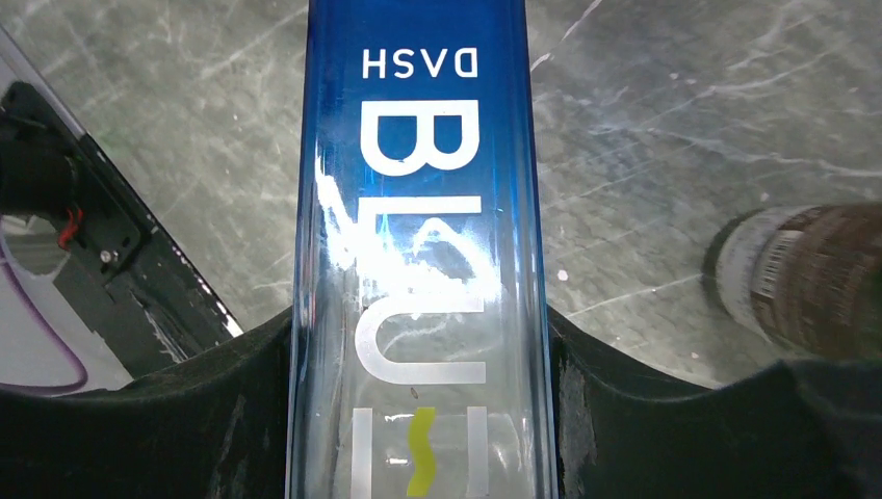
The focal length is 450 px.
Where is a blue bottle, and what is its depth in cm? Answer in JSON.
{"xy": [420, 387], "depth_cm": 9.8}
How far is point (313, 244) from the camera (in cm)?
10.6
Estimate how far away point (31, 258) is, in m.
0.424
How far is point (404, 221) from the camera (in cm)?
10.6
